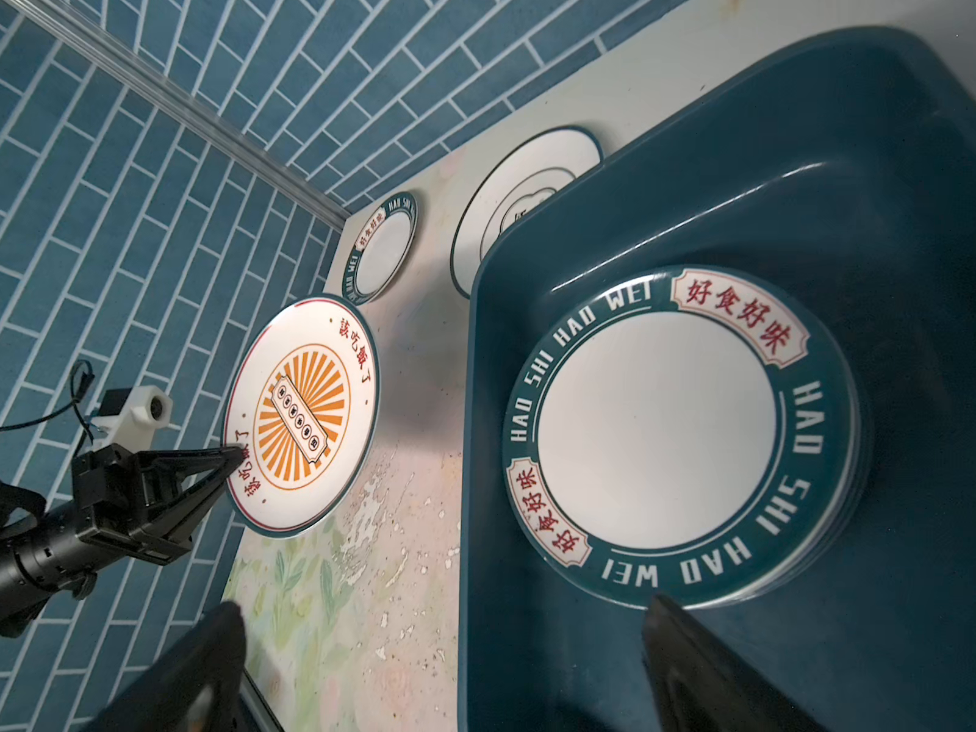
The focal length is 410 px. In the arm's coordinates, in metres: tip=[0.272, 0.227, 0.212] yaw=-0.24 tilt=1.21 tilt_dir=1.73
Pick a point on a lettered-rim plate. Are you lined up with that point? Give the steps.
Lettered-rim plate: at (770, 532)
Going straight down, the gripper lands at: (708, 644)
Gap right in the picture ~ 0.049 m
Gap up in the picture ~ 0.036 m
Picture right, in the arm's axes = (cos(yaw), sin(yaw)) = (cos(-0.24), sin(-0.24)) = (0.971, -0.238)
Picture up, in the arm's axes = (-sin(yaw), cos(yaw)) = (0.238, 0.971)
Move = gap right * picture right + gap up * picture up = 0.049 * (0.971, -0.238) + 0.036 * (0.238, 0.971) = (0.056, 0.023) m
Goal = tip + move = (0.272, 0.227) + (0.056, 0.023) = (0.328, 0.250) m
Distance to move = sqrt(0.056**2 + 0.023**2) = 0.061 m
Lined up (within 0.02 m)? 0.061 >= 0.02, so no
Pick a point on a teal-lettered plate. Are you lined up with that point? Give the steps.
Teal-lettered plate: at (684, 474)
Going straight down, the gripper lands at: (708, 644)
Gap right in the picture ~ 0.025 m, after correcting for the viewing angle (in raw pixels, the point is left of the landing spot)
Gap up in the picture ~ 0.067 m
Picture right, in the arm's axes = (cos(yaw), sin(yaw)) = (cos(-0.24), sin(-0.24)) = (0.971, -0.238)
Picture up, in the arm's axes = (-sin(yaw), cos(yaw)) = (0.238, 0.971)
Move = gap right * picture right + gap up * picture up = 0.025 * (0.971, -0.238) + 0.067 * (0.238, 0.971) = (0.040, 0.059) m
Goal = tip + move = (0.272, 0.227) + (0.040, 0.059) = (0.312, 0.286) m
Distance to move = sqrt(0.040**2 + 0.059**2) = 0.071 m
Lined up (within 0.02 m)? 0.071 >= 0.02, so no
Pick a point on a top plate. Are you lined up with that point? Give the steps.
Top plate: at (542, 166)
Going straight down, the gripper lands at: (708, 644)
Gap right in the picture ~ -0.018 m
Gap up in the picture ~ 0.402 m
Picture right, in the arm's axes = (cos(yaw), sin(yaw)) = (cos(-0.24), sin(-0.24)) = (0.971, -0.238)
Picture up, in the arm's axes = (-sin(yaw), cos(yaw)) = (0.238, 0.971)
Move = gap right * picture right + gap up * picture up = -0.018 * (0.971, -0.238) + 0.402 * (0.238, 0.971) = (0.078, 0.395) m
Goal = tip + move = (0.272, 0.227) + (0.078, 0.395) = (0.350, 0.622) m
Distance to move = sqrt(0.078**2 + 0.395**2) = 0.403 m
Lined up (within 0.02 m)? 0.403 >= 0.02, so no
